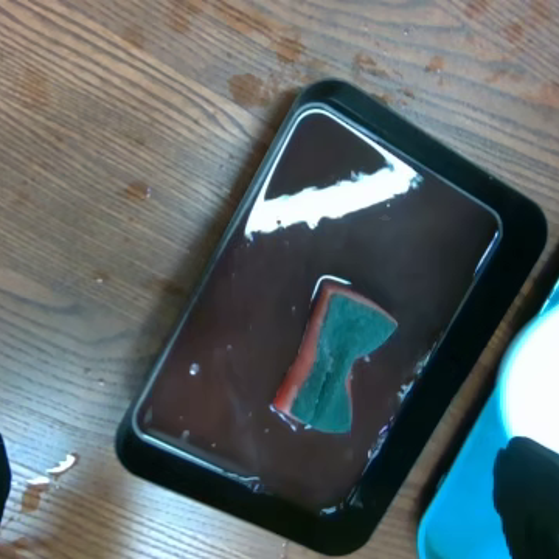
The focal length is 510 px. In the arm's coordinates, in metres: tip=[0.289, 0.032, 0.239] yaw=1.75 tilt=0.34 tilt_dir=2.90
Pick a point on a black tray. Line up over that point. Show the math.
Black tray: at (336, 533)
Going straight down, the gripper lands at: (199, 278)
Offset right in the image ≈ 0.096 m
Offset up in the image ≈ -0.184 m
Image right, in the arm's axes = (cos(yaw), sin(yaw)) = (cos(1.75), sin(1.75)) = (-0.178, 0.984)
Image up, in the arm's axes = (-sin(yaw), cos(yaw)) = (-0.984, -0.178)
Move = offset right × image right + offset up × image up = 0.096 × (-0.178, 0.984) + (-0.184) × (-0.984, -0.178) = (0.164, 0.127) m
Goal = tip + move = (0.289, 0.032) + (0.164, 0.127) = (0.453, 0.159) m
Distance to move = √(0.164² + 0.127²) = 0.207 m
Lined up before the move (within 0.02 m)? 0.207 ≥ 0.02, so no
